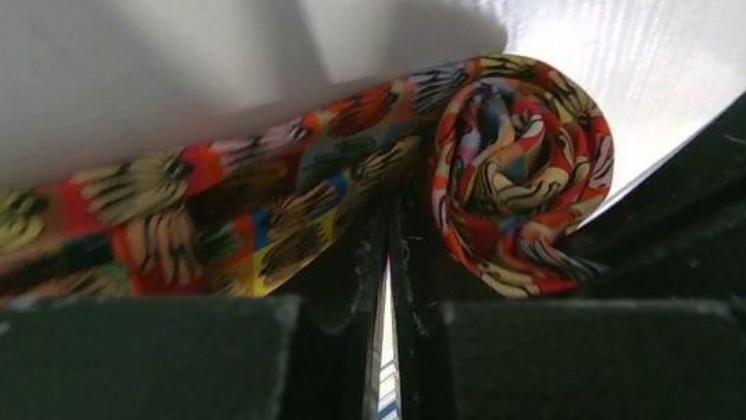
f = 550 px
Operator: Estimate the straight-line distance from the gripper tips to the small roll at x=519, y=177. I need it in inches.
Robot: 1.4 in
